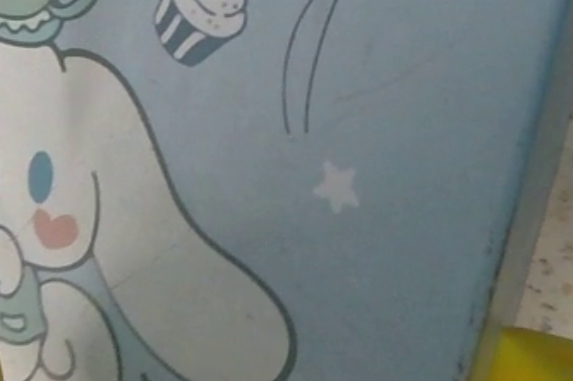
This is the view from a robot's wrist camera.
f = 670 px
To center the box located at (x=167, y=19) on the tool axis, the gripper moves 10 mm to the left and 42 mm up.
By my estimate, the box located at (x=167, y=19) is 94 mm from the camera.
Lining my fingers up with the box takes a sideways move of 10 mm to the left.
